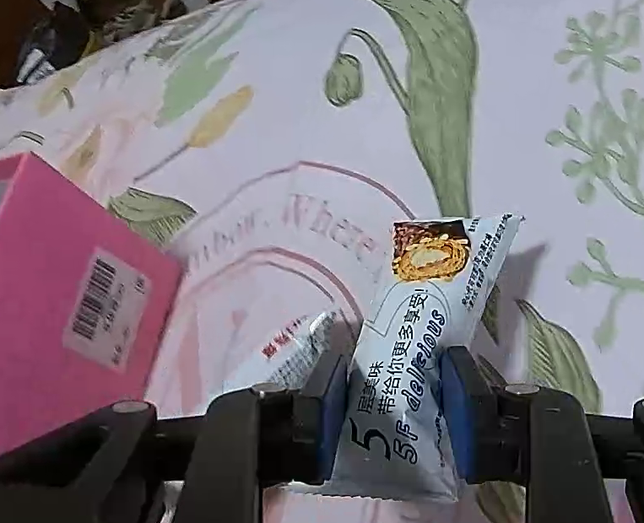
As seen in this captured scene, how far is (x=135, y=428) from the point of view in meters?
0.087

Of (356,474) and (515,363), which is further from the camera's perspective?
(515,363)

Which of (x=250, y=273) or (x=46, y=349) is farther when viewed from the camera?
(x=250, y=273)

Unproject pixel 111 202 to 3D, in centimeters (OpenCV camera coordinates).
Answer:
(-14.1, -3.8, 40.3)

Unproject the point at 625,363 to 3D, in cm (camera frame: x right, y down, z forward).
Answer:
(9.3, 3.3, 17.7)

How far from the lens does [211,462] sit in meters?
0.077

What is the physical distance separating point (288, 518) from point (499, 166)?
159 millimetres

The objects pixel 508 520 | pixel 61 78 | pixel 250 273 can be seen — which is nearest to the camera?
pixel 508 520

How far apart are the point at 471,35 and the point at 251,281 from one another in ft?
0.527

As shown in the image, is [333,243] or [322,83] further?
[322,83]

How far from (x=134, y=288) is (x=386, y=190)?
0.130 m

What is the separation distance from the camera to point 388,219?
0.263 metres

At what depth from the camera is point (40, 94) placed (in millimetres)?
610

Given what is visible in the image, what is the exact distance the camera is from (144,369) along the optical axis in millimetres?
304

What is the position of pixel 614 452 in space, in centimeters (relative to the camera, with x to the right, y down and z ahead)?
(4.3, 3.0, 8.5)

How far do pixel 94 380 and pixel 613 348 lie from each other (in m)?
0.221

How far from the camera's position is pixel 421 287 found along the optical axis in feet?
0.508

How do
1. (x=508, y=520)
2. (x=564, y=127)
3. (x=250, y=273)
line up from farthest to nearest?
(x=250, y=273) > (x=564, y=127) > (x=508, y=520)

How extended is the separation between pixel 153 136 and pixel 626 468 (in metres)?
0.386

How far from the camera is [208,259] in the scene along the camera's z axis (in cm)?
31.9

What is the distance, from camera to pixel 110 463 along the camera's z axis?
7.6cm

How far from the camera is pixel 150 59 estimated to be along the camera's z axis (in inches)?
19.08

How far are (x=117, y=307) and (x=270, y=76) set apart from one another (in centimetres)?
16.9
